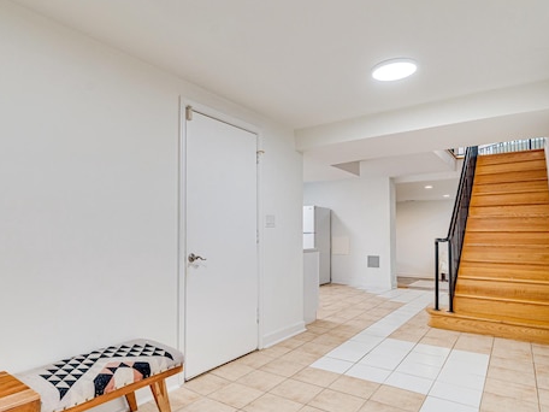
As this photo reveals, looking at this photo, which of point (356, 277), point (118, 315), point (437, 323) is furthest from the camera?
point (356, 277)

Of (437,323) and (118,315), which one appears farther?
(437,323)

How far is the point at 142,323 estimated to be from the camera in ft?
7.61

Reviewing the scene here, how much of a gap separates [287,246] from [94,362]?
96.4 inches

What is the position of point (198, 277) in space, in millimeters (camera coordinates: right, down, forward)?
(-623, 580, 2772)

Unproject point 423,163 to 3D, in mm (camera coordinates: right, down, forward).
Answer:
(2456, -698, 6188)

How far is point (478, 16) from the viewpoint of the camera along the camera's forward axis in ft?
6.84

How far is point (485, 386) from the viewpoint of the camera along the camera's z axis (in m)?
2.72

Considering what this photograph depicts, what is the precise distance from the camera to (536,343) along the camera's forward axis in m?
3.80

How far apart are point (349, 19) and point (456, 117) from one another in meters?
1.64

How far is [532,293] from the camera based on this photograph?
4.43 metres

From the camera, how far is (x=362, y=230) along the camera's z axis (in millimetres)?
7742

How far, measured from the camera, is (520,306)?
4257mm

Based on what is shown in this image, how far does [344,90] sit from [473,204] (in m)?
4.02

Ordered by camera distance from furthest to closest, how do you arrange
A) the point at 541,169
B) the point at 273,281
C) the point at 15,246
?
the point at 541,169
the point at 273,281
the point at 15,246

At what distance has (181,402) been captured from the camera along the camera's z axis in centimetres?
231

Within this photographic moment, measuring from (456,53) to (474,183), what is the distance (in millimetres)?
4444

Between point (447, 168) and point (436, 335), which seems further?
point (447, 168)

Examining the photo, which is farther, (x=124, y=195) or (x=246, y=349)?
(x=246, y=349)

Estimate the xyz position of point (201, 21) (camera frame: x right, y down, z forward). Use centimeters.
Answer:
(-42, -104, 204)

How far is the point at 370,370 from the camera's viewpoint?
298 centimetres

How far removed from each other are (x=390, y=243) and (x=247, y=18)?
627cm

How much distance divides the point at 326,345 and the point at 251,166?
6.50 ft
